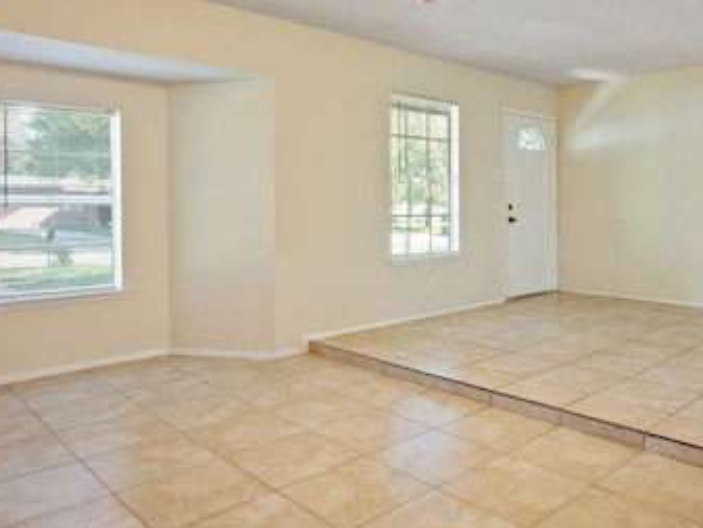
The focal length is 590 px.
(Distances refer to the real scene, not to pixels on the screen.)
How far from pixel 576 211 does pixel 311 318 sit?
3558 mm

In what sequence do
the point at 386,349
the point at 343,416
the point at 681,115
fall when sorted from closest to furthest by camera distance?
the point at 343,416
the point at 386,349
the point at 681,115

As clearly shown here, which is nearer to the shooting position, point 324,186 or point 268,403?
point 268,403

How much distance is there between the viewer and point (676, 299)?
225 inches

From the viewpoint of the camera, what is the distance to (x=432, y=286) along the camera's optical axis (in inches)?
221

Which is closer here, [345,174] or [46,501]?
[46,501]

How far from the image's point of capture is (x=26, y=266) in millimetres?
4450

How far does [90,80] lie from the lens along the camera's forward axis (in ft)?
14.6

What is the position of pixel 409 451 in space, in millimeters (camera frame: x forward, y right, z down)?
(2909, 302, 893)

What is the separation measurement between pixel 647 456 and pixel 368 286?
289 centimetres

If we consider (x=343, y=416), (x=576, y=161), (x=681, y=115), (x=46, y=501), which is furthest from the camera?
(x=576, y=161)

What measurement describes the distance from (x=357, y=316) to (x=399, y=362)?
1.06m

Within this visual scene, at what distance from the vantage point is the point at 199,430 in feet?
11.0

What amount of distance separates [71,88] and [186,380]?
2.19 meters

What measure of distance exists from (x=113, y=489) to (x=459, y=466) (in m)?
1.48

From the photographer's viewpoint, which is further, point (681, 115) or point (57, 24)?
point (681, 115)

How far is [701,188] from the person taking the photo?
5409 mm

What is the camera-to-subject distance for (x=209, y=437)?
326cm

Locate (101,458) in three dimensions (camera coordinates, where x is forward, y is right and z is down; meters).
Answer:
(3.10, -1.15, 0.90)

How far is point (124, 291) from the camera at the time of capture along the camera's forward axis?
477 cm

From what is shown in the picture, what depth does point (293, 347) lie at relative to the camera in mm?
4758

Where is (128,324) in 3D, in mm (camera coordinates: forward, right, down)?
(4829, -1636, 431)

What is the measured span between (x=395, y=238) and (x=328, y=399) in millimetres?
2026
